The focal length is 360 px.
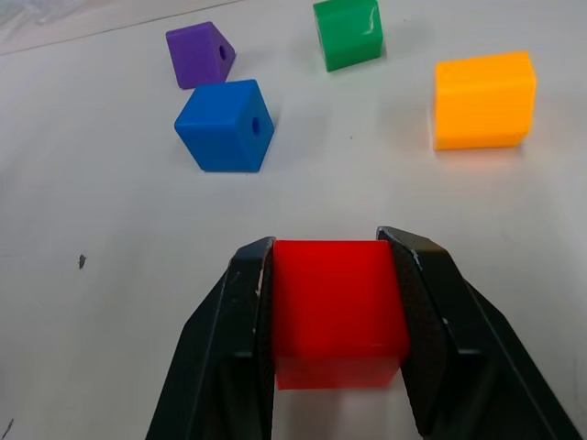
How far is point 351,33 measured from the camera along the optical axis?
0.18m

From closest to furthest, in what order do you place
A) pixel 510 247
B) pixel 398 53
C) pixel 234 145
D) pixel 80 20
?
pixel 510 247 → pixel 234 145 → pixel 398 53 → pixel 80 20

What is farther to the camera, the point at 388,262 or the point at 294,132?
the point at 294,132

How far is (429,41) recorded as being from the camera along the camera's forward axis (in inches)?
7.58

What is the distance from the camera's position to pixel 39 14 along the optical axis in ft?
1.32

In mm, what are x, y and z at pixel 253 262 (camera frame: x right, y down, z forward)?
(-8, 10, 75)

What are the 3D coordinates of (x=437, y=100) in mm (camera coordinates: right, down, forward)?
(51, -42, 127)

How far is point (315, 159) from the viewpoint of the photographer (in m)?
0.16

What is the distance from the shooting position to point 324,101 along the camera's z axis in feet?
0.61

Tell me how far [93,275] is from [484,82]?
0.17 meters

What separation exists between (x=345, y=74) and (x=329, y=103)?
2.4 centimetres

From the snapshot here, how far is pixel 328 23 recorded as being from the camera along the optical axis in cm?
17.4

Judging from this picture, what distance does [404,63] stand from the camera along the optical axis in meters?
0.19

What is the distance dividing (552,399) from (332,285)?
4.3 centimetres

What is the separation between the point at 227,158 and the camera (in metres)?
0.16

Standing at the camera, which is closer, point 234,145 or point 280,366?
point 280,366

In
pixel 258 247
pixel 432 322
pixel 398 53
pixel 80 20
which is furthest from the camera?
pixel 80 20

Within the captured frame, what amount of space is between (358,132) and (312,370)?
0.11 m

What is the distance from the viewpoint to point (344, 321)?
0.08 metres

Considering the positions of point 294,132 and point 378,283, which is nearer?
point 378,283

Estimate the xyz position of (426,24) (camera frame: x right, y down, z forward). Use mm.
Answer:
(76, -110, 203)

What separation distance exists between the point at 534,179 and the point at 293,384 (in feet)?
0.35

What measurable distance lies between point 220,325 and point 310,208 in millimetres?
87
